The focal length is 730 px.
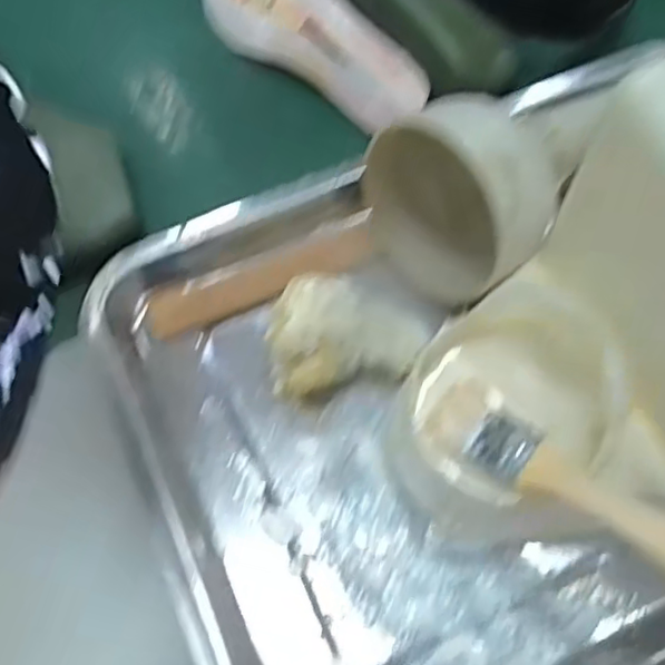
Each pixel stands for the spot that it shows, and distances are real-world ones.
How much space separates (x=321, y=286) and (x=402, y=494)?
0.11 metres

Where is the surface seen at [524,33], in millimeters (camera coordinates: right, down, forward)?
(138, -216, 528)

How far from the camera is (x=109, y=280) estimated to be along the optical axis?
37.9cm

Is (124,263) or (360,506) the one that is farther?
(124,263)

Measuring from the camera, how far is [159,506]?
0.33 metres

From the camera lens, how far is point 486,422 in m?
0.30

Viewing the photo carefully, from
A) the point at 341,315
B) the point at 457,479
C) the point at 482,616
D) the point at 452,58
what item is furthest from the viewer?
the point at 452,58

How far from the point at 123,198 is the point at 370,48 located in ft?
0.63

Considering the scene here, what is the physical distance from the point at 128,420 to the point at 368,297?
0.13m

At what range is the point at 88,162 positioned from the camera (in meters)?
0.46

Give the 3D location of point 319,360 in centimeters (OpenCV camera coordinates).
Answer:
(-0.6, 1.3, 34.8)

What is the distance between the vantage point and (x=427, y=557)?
331 mm

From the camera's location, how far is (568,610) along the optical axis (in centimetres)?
31.8

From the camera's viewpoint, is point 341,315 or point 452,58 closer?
point 341,315

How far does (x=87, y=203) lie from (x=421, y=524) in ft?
0.89

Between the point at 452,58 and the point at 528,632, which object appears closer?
the point at 528,632

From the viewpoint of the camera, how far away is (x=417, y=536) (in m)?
0.34

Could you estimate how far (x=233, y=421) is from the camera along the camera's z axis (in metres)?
0.37

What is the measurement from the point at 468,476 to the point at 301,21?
35.6 cm

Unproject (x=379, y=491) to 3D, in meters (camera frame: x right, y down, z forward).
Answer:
(0.022, 0.075, 0.345)

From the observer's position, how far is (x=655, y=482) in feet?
0.97

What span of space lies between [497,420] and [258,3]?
0.37 meters

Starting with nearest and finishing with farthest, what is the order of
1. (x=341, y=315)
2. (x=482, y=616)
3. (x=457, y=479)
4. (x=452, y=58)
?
(x=457, y=479)
(x=482, y=616)
(x=341, y=315)
(x=452, y=58)
